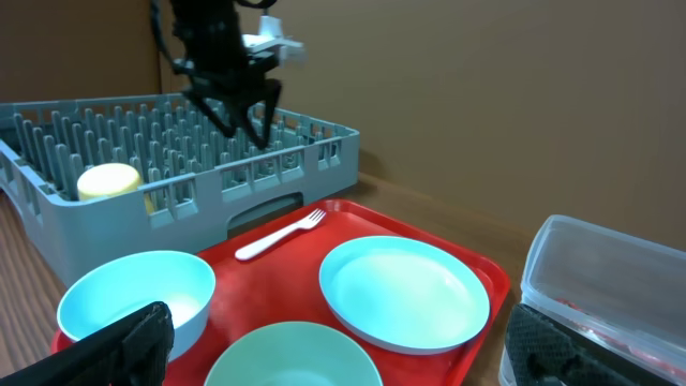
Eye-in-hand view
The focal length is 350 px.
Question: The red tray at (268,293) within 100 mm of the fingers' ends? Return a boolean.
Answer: false

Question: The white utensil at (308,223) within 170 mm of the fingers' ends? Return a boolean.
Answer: false

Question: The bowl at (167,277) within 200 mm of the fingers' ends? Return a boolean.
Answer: false

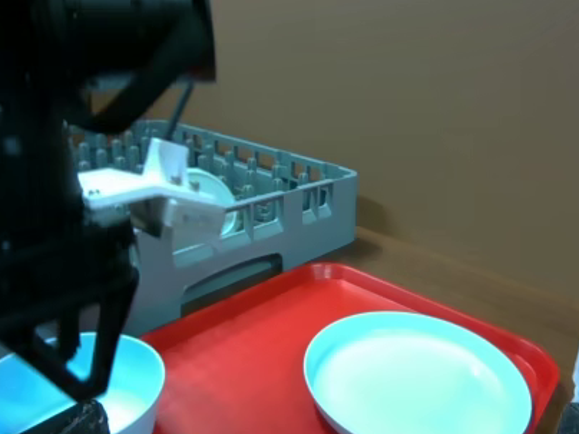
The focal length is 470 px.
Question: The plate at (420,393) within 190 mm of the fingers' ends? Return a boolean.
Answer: false

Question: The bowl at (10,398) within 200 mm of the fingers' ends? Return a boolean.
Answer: false

